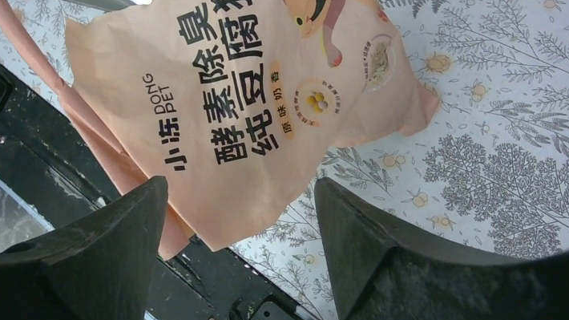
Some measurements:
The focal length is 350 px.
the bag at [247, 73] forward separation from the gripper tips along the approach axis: 3.5 in
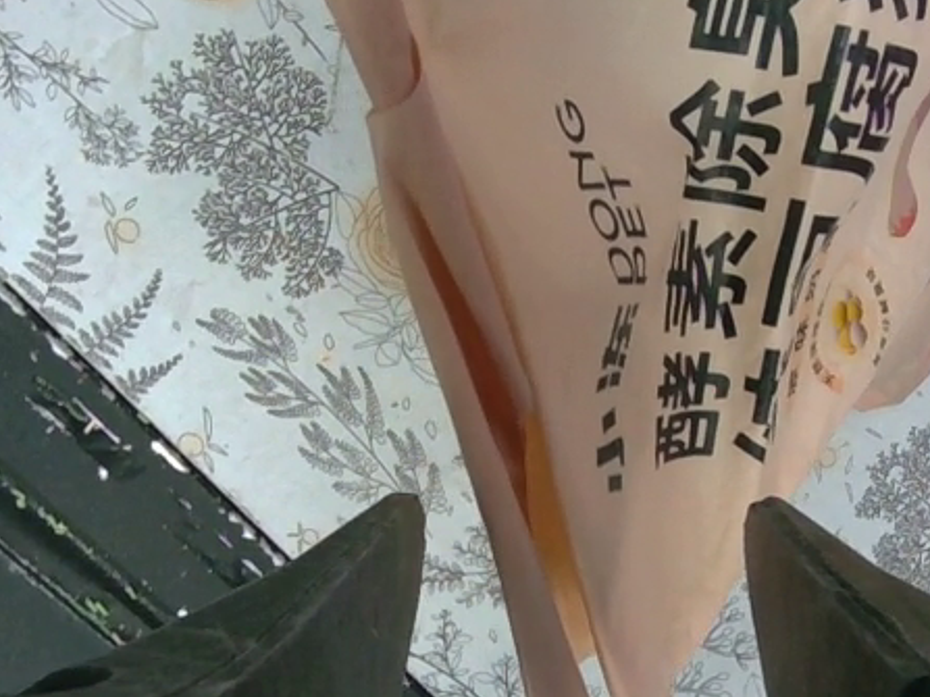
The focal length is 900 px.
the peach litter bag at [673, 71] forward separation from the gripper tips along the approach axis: 2.4 in
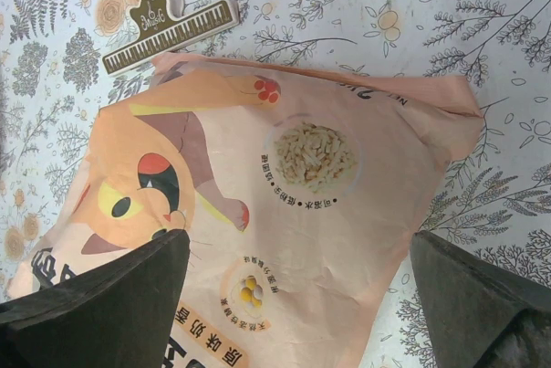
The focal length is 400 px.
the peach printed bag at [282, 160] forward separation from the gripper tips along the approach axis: 2.1 in
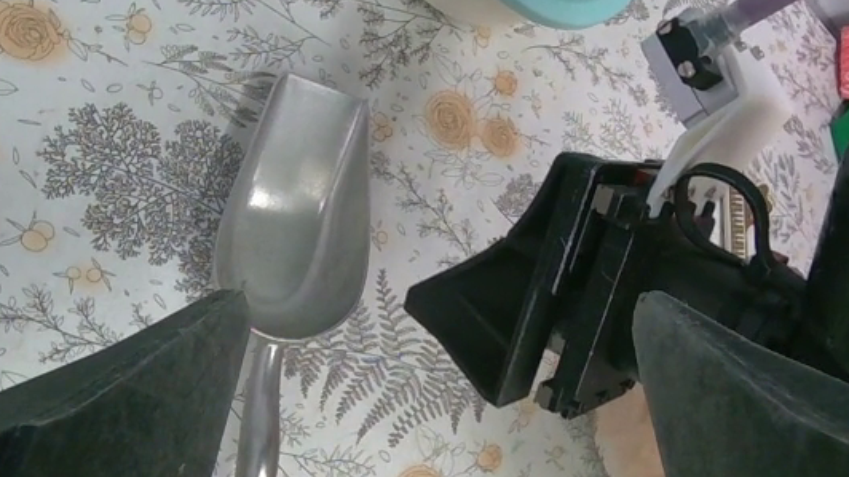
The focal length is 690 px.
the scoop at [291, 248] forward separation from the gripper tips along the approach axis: 5.9 in
